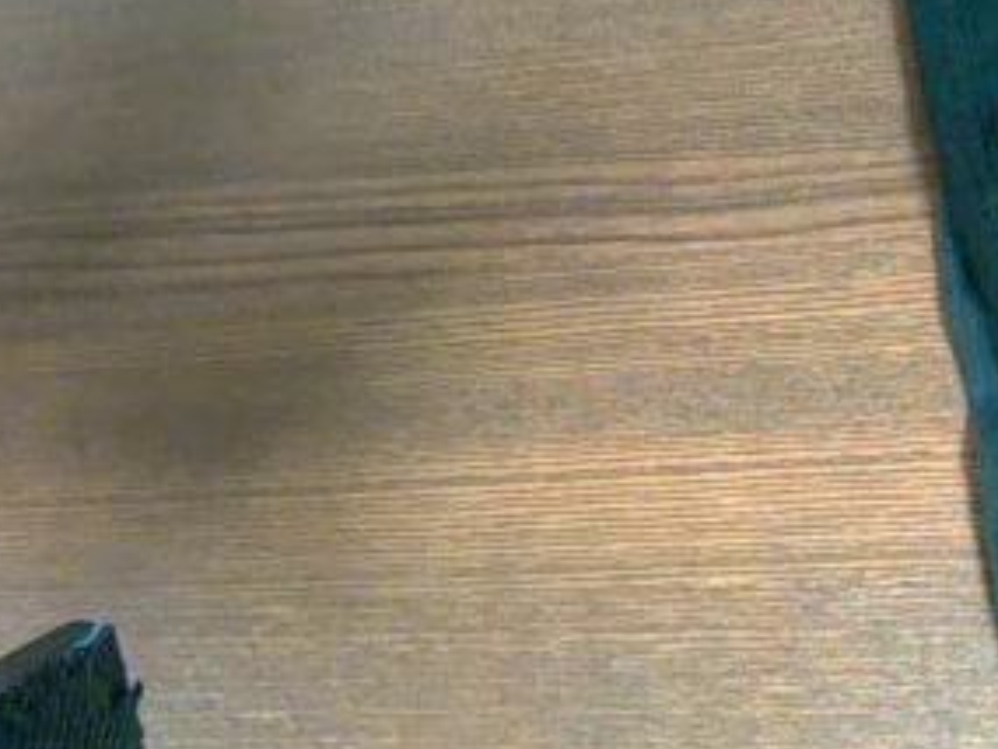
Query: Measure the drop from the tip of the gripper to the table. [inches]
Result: 9
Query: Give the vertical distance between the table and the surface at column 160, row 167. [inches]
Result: 0
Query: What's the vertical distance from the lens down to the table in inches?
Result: 13
